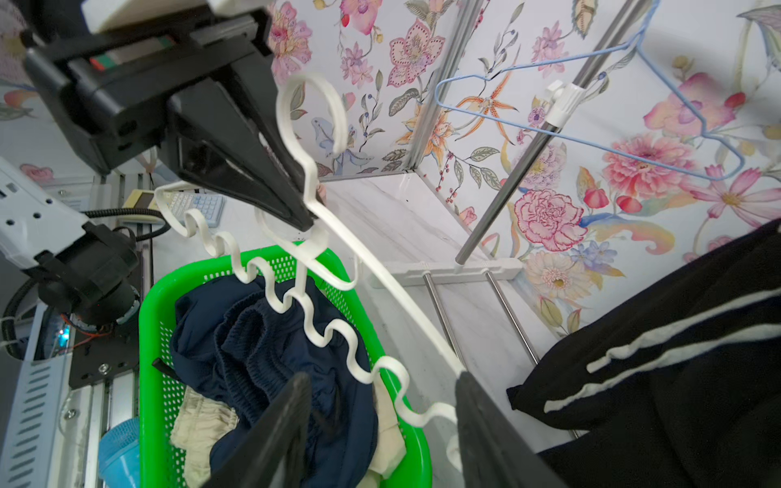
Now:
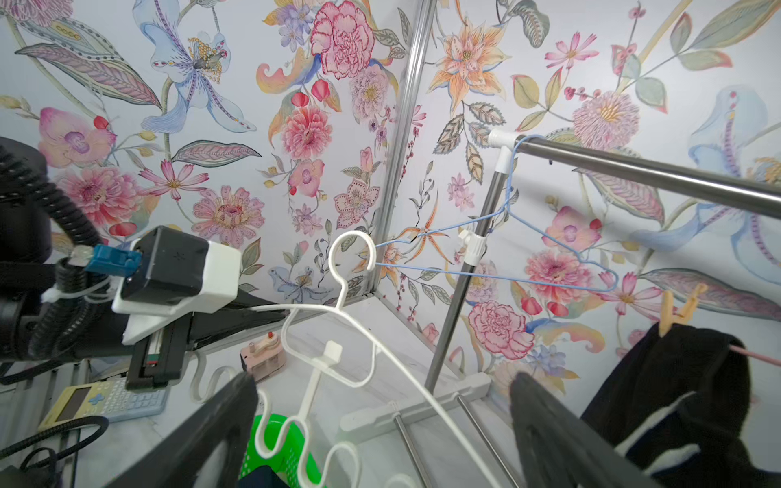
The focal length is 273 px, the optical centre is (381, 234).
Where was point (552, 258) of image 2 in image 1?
[648, 143]
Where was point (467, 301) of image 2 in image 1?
[520, 188]
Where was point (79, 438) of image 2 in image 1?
[151, 229]
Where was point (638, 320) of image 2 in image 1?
[732, 225]
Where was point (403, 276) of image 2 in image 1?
[450, 155]
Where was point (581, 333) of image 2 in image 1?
[647, 232]
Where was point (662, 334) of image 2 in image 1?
[779, 231]
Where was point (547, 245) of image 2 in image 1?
[648, 126]
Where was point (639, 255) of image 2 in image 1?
[779, 146]
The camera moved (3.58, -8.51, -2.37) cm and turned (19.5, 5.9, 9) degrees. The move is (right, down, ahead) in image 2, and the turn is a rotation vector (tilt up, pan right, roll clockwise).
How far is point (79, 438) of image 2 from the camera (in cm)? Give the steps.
Match in image 1: (151, 229)
Lens distortion: small, but non-square pixels can throw off triangulation
Depth by eye ~ 44.7 cm
